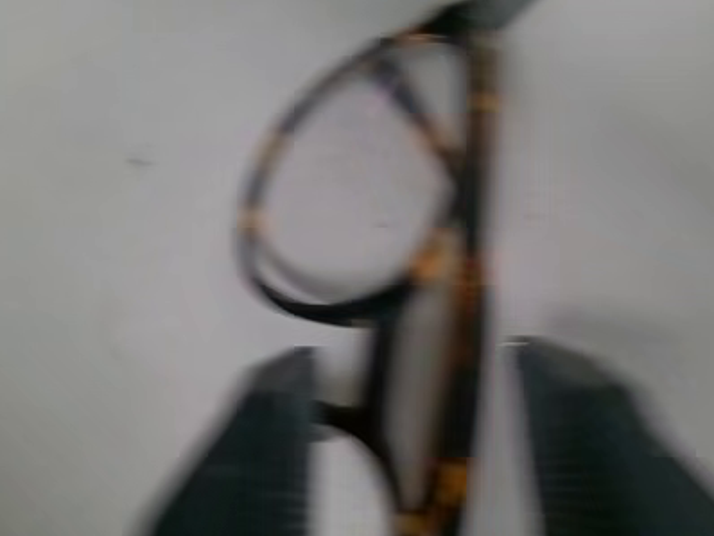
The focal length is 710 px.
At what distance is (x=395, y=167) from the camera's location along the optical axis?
0.14m

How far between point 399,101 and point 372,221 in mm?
25

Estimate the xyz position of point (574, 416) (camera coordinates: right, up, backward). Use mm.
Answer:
(24, -16, -78)

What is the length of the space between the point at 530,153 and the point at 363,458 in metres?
0.06

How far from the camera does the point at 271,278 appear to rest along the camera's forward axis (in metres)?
0.13

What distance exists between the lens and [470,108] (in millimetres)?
138

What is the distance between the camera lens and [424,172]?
0.444 ft

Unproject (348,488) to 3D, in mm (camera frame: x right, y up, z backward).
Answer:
(-1, -38, -120)

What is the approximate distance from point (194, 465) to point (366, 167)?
7.9 cm

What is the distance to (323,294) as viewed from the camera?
0.13m

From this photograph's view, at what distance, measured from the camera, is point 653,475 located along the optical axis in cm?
6.8

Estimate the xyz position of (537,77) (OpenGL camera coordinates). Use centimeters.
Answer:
(3.5, 3.6, -13.9)

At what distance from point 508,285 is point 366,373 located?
0.098ft

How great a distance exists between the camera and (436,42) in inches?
5.64

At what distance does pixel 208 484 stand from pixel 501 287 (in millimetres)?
73

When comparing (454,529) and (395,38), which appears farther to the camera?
(395,38)

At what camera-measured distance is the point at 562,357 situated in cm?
9.4

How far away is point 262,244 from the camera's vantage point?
13.6 centimetres
